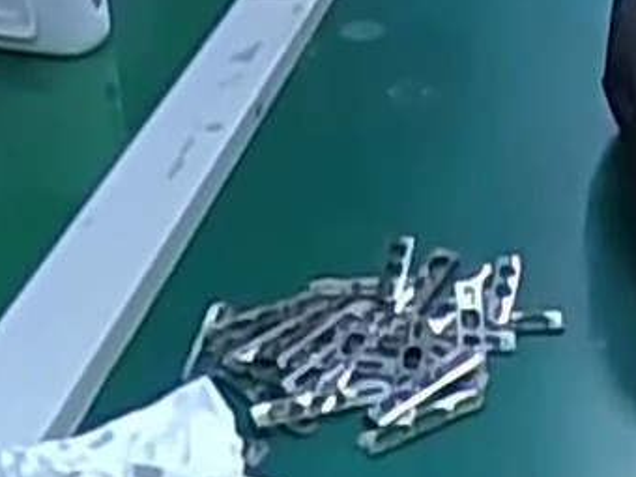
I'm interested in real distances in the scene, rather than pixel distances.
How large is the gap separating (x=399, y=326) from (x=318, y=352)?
2.8cm

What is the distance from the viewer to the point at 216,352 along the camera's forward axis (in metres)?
0.474

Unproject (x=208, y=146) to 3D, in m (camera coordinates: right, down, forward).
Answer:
(-0.045, -0.038, 0.594)

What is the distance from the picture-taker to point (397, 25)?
721 mm

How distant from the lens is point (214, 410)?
43.2 cm

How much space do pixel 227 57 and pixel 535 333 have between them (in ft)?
0.828

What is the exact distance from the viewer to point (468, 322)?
47.2 cm

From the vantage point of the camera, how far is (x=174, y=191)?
0.571 m

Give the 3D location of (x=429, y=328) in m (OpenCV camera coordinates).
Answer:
(0.036, 0.029, 0.471)

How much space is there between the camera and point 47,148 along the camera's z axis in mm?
665

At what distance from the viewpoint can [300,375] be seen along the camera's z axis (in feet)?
1.500

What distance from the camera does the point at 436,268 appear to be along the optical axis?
500mm

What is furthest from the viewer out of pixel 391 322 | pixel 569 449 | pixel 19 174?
pixel 19 174

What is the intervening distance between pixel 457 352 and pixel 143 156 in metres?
0.180

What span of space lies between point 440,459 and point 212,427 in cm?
6.8

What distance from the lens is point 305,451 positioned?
1.392 ft

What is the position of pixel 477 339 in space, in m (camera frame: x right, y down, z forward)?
(0.052, 0.033, 0.465)

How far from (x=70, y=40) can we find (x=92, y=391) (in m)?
0.244

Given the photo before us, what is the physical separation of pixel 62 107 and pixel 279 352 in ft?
0.850

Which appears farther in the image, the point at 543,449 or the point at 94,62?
the point at 94,62

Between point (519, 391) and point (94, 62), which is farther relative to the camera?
point (94, 62)

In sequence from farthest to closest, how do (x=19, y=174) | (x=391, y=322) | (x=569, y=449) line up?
(x=19, y=174), (x=391, y=322), (x=569, y=449)
